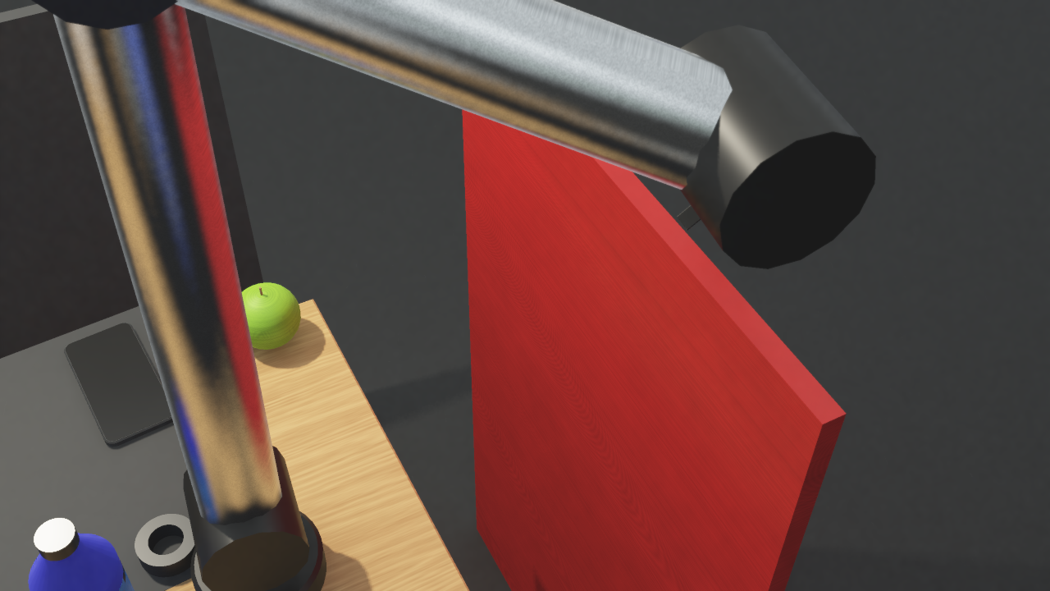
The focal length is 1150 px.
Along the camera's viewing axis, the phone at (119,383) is 47.0 inches out.
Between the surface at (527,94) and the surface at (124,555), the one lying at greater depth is the surface at (124,555).
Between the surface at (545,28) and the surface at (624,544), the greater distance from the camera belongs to the surface at (624,544).
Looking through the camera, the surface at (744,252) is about 23.4 inches away.
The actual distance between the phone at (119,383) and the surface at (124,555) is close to 8.0 inches.
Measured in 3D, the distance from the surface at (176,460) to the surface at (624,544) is 18.4 inches.
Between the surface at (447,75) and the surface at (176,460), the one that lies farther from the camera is the surface at (176,460).
